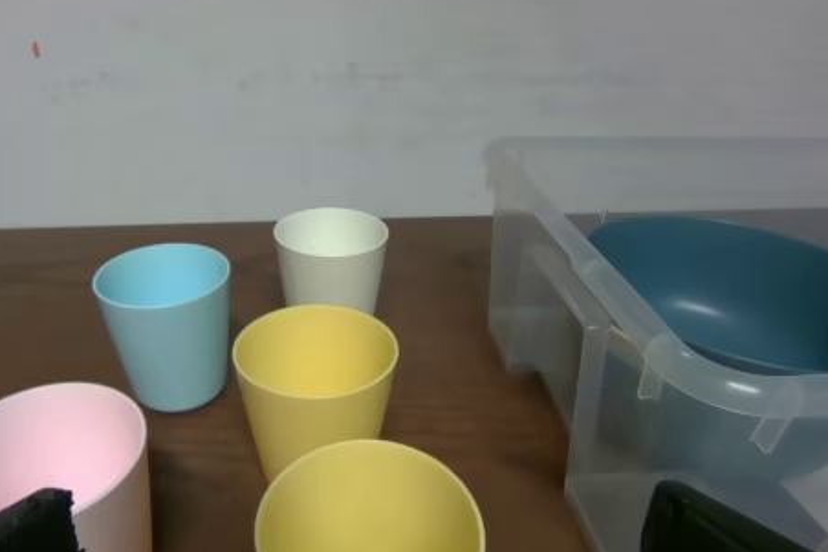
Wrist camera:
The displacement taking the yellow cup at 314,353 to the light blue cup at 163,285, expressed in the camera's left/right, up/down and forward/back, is 9.5 cm left, 3.8 cm up and 4.7 cm forward.
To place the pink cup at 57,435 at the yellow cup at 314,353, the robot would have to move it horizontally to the right in the image.
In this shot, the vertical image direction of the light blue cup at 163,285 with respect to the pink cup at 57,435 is up.
